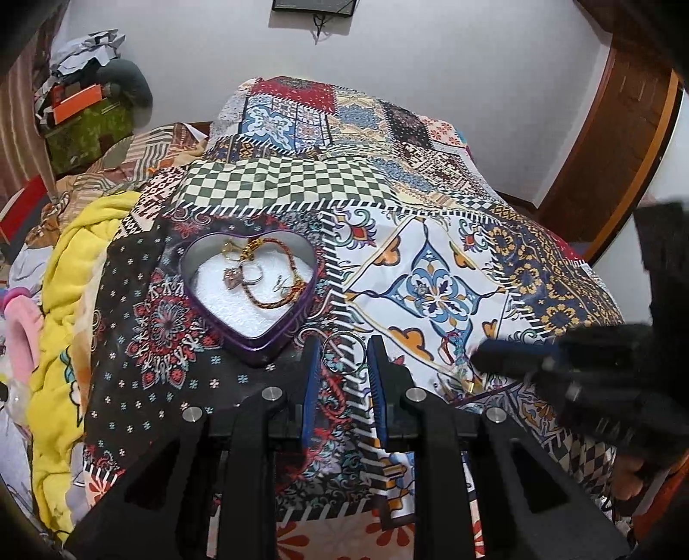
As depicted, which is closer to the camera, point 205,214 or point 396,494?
point 396,494

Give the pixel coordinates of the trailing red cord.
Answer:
(444,340)

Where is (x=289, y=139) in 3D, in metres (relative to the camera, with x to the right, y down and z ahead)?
(-0.125, -0.305, 0.519)

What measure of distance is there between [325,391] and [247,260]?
109mm

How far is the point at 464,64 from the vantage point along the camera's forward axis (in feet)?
3.474

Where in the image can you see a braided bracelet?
(275, 279)

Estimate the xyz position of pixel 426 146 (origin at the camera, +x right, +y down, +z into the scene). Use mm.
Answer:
(233, -375, 667)

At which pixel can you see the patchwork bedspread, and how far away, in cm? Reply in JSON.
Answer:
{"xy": [435, 259], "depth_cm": 26.0}

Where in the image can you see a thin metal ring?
[343,353]

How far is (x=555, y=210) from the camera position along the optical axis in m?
1.591

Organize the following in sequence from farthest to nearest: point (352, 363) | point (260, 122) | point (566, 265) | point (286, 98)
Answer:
point (286, 98)
point (260, 122)
point (566, 265)
point (352, 363)

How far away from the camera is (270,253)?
0.197 metres

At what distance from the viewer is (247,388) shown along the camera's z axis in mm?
144

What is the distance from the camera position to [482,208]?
0.406 metres

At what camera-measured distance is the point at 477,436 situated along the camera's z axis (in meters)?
0.062

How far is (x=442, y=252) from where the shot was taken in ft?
0.871

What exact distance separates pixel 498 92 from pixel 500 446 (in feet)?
6.358

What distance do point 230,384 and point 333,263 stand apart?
13.7 cm

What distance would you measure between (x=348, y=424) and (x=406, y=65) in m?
1.618

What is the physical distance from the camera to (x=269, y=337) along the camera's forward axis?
14.6cm

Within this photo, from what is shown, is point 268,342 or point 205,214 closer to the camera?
point 268,342

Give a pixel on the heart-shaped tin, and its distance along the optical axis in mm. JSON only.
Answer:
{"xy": [248, 284], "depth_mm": 177}
